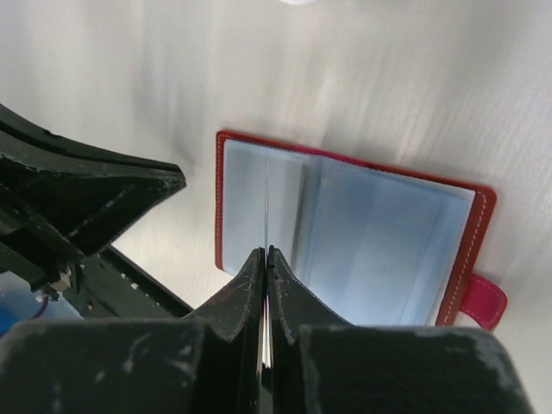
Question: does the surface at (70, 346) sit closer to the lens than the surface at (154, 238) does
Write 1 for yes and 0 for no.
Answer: 1

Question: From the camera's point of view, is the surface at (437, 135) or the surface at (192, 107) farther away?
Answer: surface at (192, 107)

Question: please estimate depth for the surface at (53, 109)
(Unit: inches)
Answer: 13.2

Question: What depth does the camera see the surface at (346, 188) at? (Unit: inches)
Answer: 7.0

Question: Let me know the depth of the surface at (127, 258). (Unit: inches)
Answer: 13.3

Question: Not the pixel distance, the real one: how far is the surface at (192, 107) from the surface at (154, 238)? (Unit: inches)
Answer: 5.0

